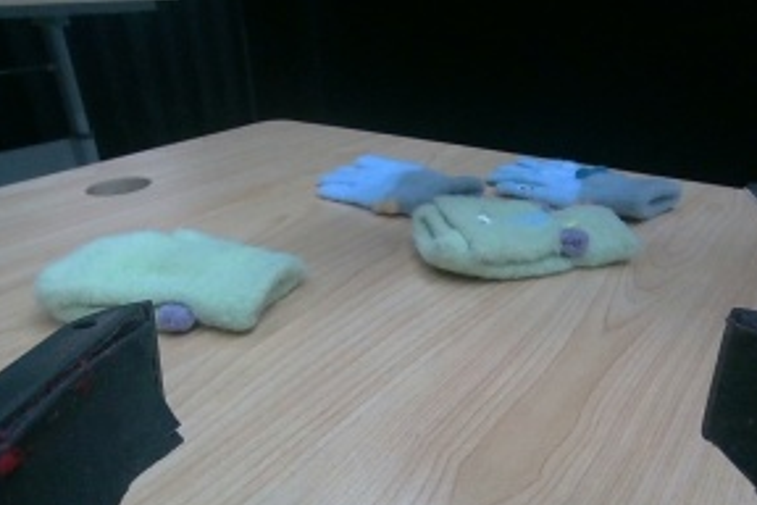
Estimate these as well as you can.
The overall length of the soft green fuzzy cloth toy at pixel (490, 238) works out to 0.121 m.
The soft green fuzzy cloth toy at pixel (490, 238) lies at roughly 0.287 m from the camera.
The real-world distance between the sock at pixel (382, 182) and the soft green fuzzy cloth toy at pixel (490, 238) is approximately 0.145 m.
